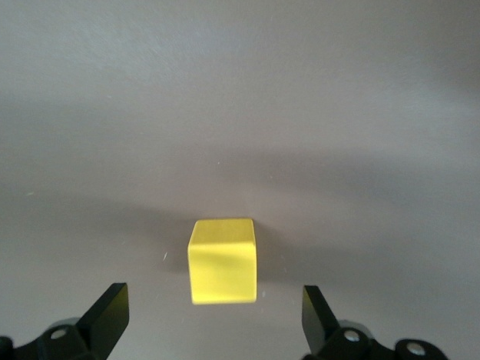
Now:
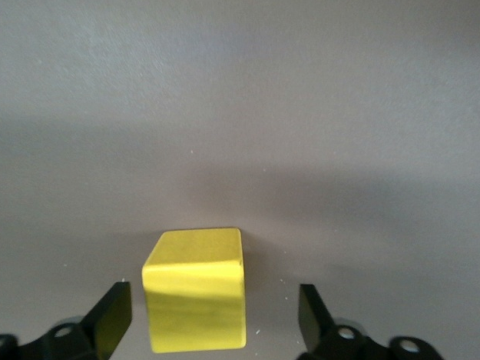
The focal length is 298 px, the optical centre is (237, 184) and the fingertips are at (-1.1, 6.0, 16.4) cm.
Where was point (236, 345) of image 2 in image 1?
[250, 299]
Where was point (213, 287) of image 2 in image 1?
[235, 259]
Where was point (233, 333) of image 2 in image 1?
[248, 291]
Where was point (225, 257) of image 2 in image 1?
[243, 239]
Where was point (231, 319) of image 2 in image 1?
[247, 282]
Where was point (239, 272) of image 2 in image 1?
[253, 250]
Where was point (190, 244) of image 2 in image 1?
[218, 230]
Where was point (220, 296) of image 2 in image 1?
[239, 265]
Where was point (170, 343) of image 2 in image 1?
[204, 296]
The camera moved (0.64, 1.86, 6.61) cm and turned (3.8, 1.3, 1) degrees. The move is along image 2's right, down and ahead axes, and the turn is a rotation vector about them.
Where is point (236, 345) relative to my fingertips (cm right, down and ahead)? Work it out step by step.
In image 1: (250, 299)
Lens distortion: small
Without the rotation = (250, 299) rotated by (-3.8, -1.3, -1) degrees = (246, 322)
Shift in y = 322 - 345 = -23 px
Pixels from centre = 322 - 184 = 138 px
Depth = (focal length * move down - pixels from centre * move ahead) / shift = (298 * 1.86 - 138 * 6.61) / (-23) = (554.28 - 912.18) / (-23) = -357.9 / (-23) = 15.6 cm
Right of the camera = (x - centre x) * depth / focal length = (236 - 237) * 15.6 / 298 = -0.1 cm
Down from the camera = (y - centre y) * depth / focal length = (345 - 184) * 15.6 / 298 = 8.4 cm
From the fingertips = (right, down, depth) - fingertips = (-0.1, 8.4, 15.6) - (-1.1, 6.0, 16.4) = (1.0, 2.4, -0.8) cm
Would the fingertips close on that exact spot? no
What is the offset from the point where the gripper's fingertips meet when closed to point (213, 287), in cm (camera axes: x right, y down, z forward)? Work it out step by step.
In image 1: (235, 259)
Lens distortion: small
Without the rotation = (235, 259) rotated by (-3.8, -1.3, -1) degrees = (230, 281)
Shift in x = 230 - 213 = 17 px
Pixels from centre = 230 - 237 = -7 px
Depth = (focal length * move right - pixels from centre * move ahead) / shift = (298 * 0.64 - (-7) * 6.61) / 17 = (190.72 - (-46.27)) / 17 = 236.99 / 17 = 13.9 cm
Right of the camera = (x - centre x) * depth / focal length = (213 - 237) * 13.9 / 298 = -1.1 cm
Down from the camera = (y - centre y) * depth / focal length = (287 - 184) * 13.9 / 298 = 4.8 cm
From the fingertips = (right, down, depth) - fingertips = (-1.1, 4.8, 13.9) - (-1.1, 6.0, 16.4) = (0.0, -1.2, -2.5) cm
Would the fingertips close on that exact spot? maybe
